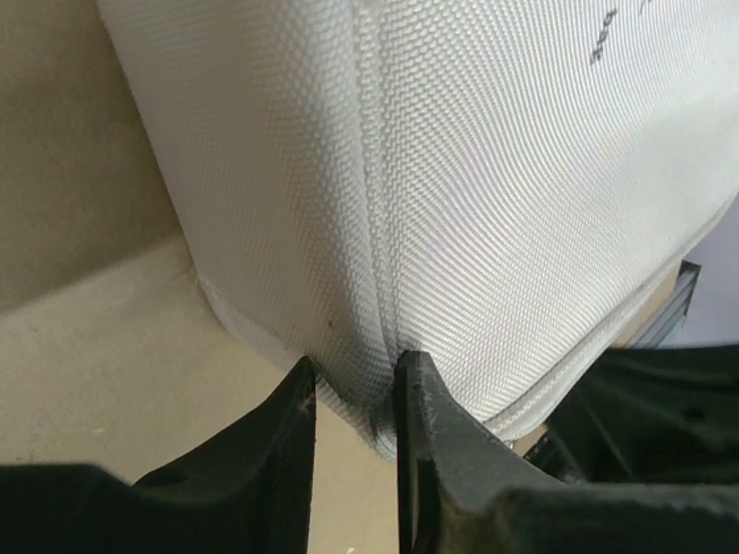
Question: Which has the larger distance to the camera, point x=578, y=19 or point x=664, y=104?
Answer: Point x=664, y=104.

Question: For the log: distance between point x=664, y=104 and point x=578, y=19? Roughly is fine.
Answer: 0.07 metres.

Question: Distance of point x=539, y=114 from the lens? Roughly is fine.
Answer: 0.14 metres.

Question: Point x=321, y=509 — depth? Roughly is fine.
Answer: 0.29 metres.

